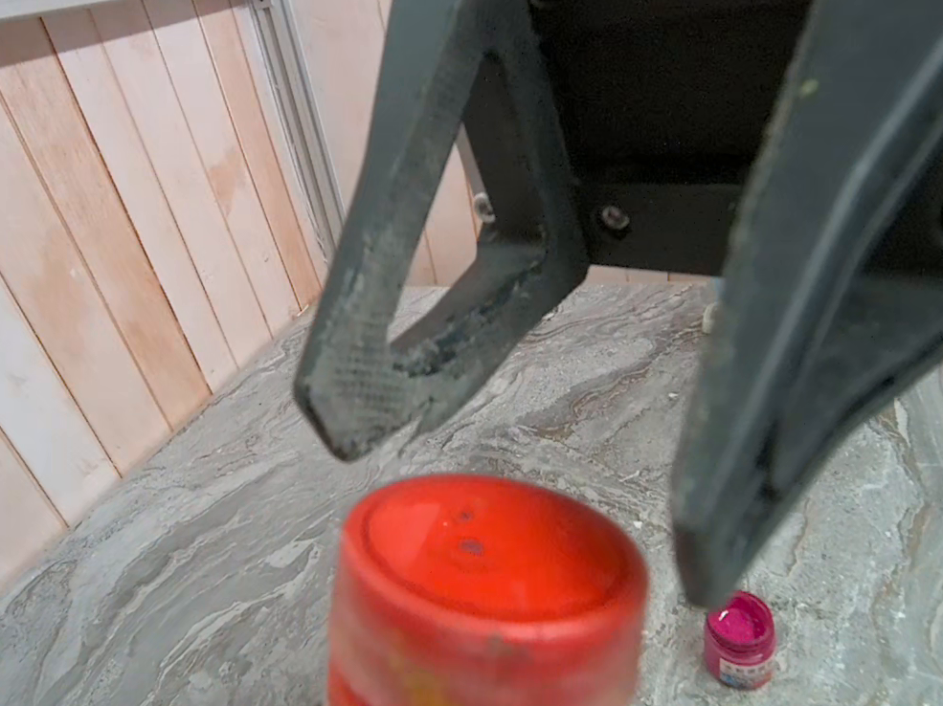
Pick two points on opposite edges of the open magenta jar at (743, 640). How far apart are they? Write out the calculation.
Actual span ~ 3.3 cm
Endpoints: (704, 640), (777, 640)
Apparent span = 777 - 704 = 73 px
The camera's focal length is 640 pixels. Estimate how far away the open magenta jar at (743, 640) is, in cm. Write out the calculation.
Distance = focal length * actual span / apparent span = 640 * 3.3 / 73 = 28.9 cm
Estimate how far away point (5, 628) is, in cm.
45.7
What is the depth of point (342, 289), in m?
0.088
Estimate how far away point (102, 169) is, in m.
0.576
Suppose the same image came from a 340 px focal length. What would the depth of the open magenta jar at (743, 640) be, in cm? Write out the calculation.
Distance = focal length * actual span / apparent span = 340 * 3.3 / 73 = 15.4 cm
